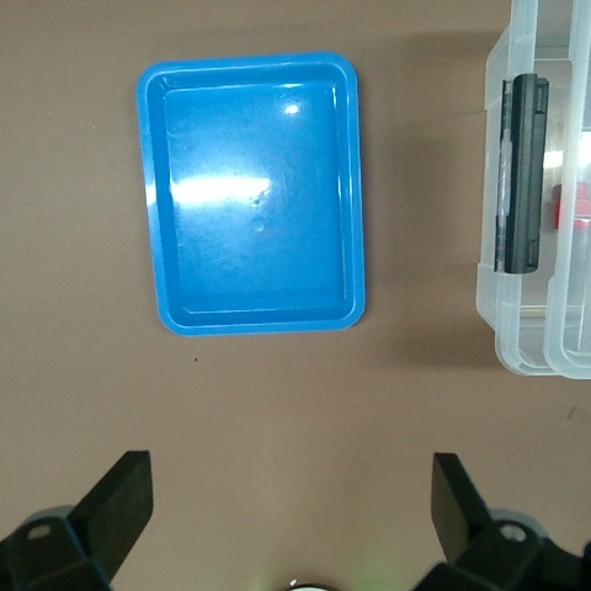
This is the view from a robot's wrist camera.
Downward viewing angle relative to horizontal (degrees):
80°
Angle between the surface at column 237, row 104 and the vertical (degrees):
90°
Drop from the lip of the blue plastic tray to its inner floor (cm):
2.8 centimetres
